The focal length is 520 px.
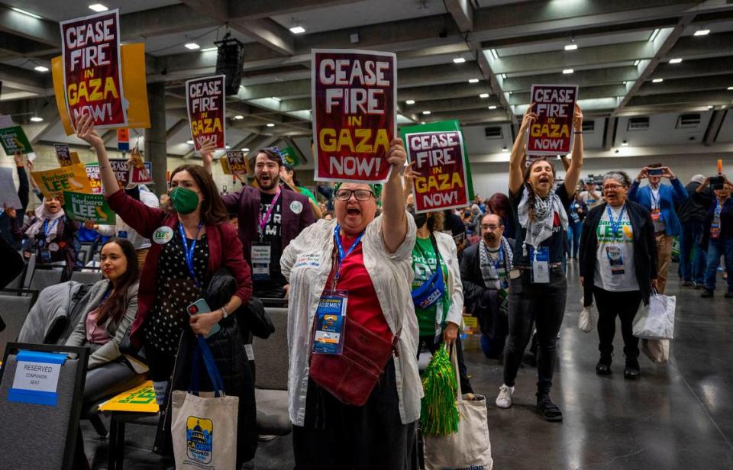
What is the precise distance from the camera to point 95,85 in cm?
279

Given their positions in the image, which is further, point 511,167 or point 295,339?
point 511,167

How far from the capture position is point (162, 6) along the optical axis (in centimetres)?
841

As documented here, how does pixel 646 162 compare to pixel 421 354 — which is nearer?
pixel 421 354

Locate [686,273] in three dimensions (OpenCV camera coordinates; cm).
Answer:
(584, 70, 940)

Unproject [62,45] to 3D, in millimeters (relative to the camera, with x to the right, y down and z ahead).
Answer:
(-1685, -1054, 2863)

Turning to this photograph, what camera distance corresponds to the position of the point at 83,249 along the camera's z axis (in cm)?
668

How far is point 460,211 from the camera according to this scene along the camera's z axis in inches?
394

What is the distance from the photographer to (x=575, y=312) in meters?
7.18

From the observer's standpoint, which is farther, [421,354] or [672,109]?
[672,109]

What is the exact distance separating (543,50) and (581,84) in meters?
2.54

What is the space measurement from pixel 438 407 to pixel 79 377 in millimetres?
1538

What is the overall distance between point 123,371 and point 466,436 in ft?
6.45

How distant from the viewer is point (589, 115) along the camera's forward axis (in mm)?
17281

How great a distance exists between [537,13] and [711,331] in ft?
17.7

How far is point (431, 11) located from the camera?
8.86 metres

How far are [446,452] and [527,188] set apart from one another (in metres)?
1.84

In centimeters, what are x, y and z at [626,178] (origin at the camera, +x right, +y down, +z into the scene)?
(220, -48, 437)

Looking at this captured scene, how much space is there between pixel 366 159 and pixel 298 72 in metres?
10.7

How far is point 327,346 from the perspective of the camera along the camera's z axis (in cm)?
182

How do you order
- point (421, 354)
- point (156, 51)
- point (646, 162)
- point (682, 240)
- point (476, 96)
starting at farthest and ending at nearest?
point (646, 162)
point (476, 96)
point (156, 51)
point (682, 240)
point (421, 354)

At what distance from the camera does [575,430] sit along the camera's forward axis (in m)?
3.41

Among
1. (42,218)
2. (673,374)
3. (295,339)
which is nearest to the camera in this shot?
(295,339)
